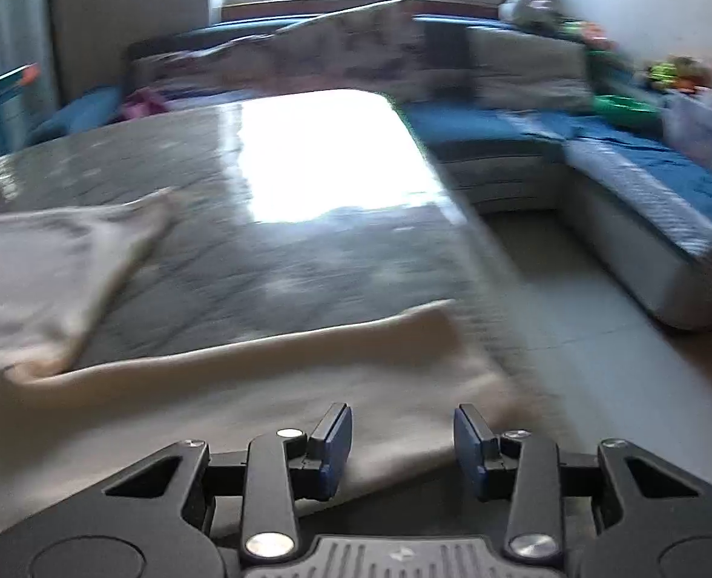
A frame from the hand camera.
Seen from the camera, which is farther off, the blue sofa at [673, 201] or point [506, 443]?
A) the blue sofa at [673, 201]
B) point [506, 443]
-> A)
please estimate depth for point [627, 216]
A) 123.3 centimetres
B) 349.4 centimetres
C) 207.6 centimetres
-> A)
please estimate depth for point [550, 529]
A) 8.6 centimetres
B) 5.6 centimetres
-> B)
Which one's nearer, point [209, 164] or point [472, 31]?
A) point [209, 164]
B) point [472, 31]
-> A)
